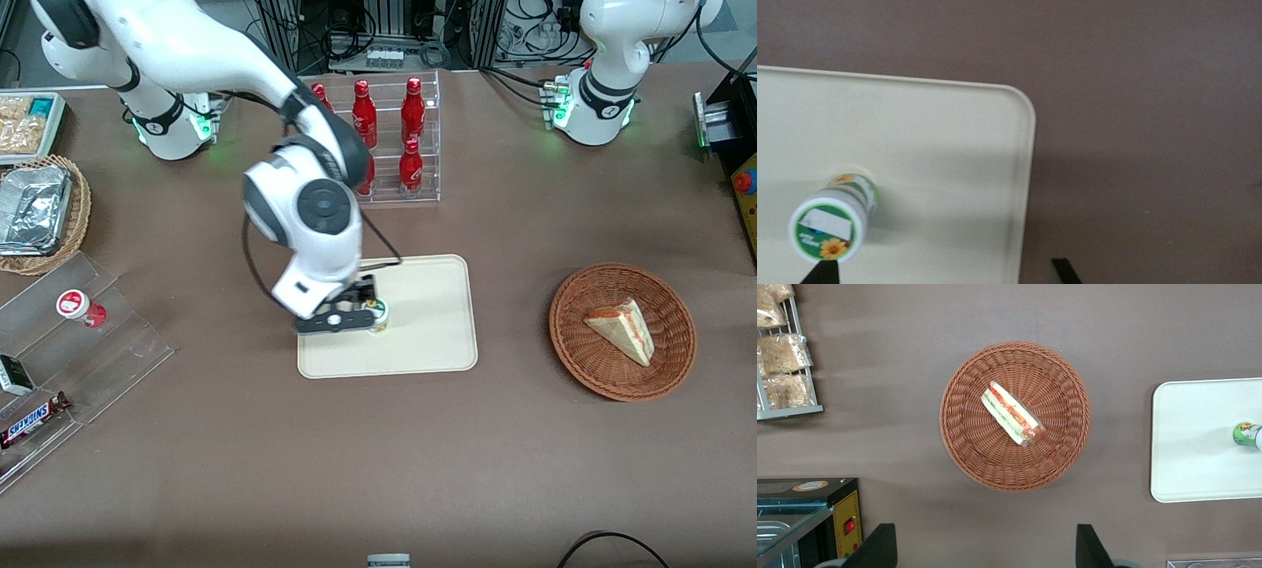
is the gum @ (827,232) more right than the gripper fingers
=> No
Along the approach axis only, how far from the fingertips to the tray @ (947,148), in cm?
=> 20.1cm
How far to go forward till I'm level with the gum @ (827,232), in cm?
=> 9.7cm
